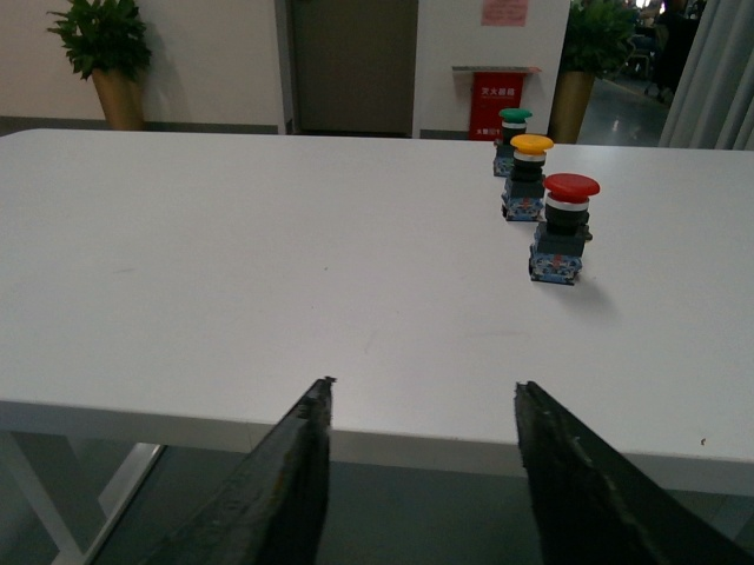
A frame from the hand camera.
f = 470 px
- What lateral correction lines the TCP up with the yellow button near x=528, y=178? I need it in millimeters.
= right 135
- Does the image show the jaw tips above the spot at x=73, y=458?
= yes
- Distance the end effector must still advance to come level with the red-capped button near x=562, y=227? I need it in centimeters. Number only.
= 24.1
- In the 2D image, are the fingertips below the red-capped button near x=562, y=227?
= yes
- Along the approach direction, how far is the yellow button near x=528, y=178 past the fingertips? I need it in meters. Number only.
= 0.366
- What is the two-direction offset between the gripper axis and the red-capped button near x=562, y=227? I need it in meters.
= right 0.126, down 0.062
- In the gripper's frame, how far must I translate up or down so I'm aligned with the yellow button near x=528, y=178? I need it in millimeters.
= down 63
